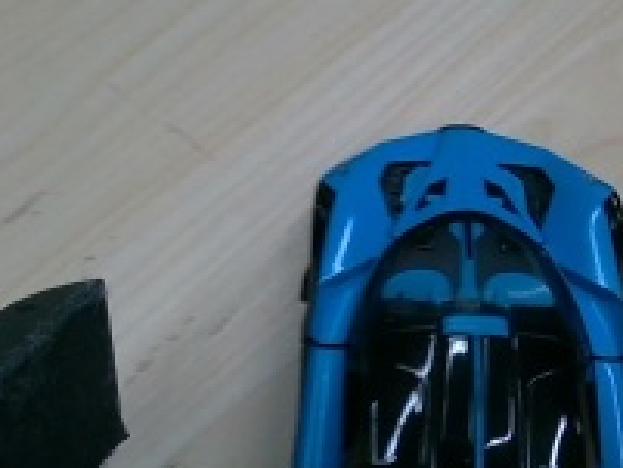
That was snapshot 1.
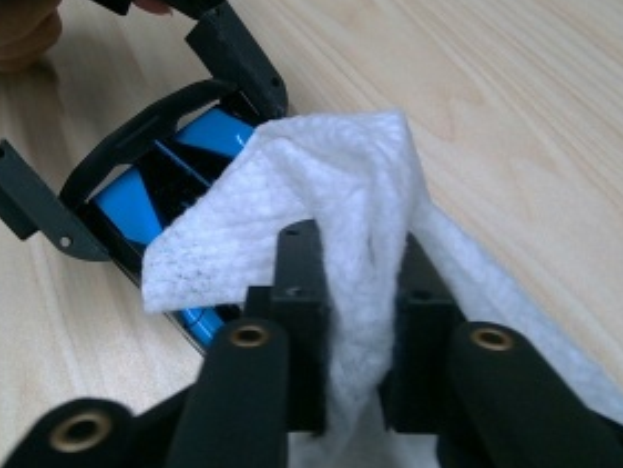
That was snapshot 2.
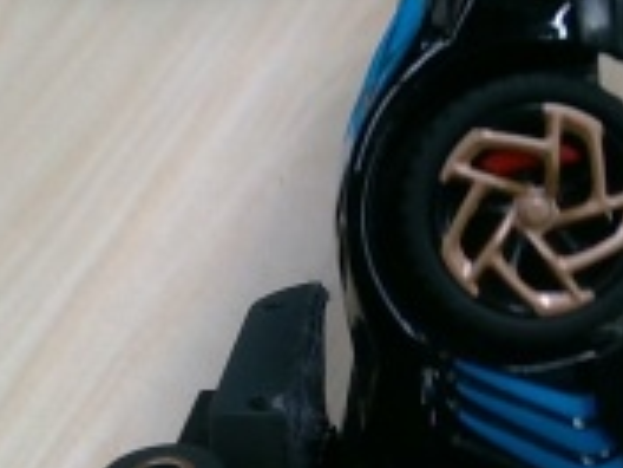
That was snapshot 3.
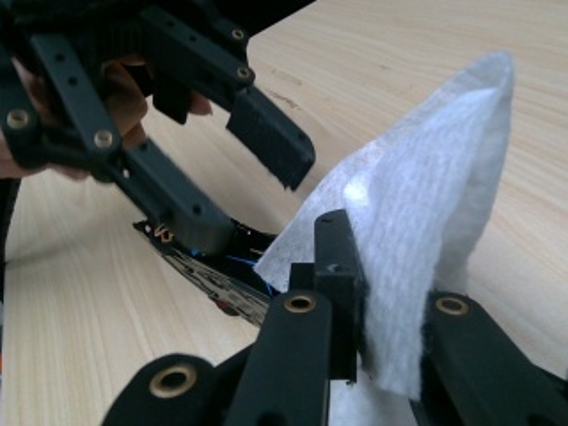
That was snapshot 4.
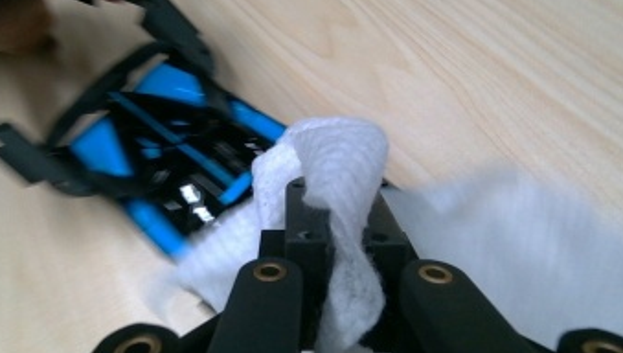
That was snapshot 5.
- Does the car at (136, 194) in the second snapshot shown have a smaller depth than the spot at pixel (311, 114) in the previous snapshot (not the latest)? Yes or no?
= yes
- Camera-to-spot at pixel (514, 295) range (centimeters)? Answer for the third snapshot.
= 7.2
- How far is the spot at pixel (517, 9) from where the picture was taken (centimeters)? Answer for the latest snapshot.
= 19.1
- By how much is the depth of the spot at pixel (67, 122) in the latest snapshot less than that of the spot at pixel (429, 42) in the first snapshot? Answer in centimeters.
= 4.9
